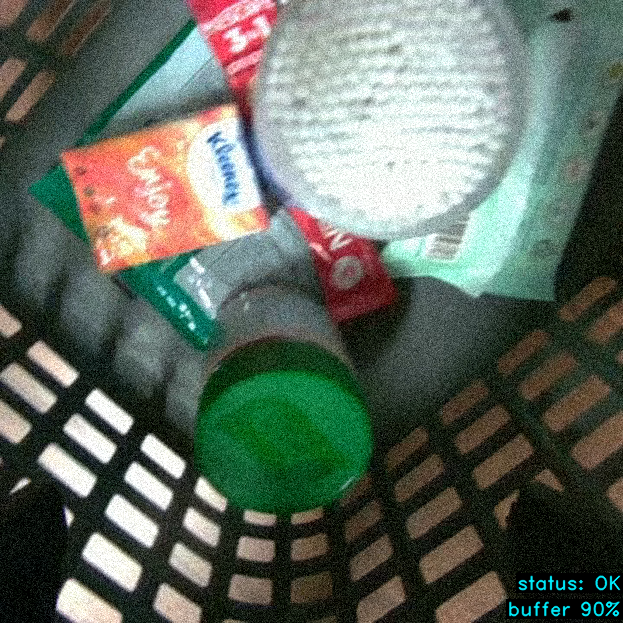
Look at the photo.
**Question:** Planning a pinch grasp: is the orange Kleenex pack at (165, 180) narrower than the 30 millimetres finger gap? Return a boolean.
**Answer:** false

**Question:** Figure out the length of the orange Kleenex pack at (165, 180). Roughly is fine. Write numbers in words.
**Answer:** seventy-three millimetres

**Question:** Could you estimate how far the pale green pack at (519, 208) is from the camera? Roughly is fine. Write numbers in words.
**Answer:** two hundred thirty-nine millimetres

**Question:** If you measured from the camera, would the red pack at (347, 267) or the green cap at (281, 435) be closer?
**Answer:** the green cap

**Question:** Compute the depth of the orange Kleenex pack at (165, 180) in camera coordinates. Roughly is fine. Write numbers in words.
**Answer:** two hundred twenty-four millimetres

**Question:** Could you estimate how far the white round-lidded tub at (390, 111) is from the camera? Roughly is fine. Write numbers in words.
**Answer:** one hundred sixty-six millimetres

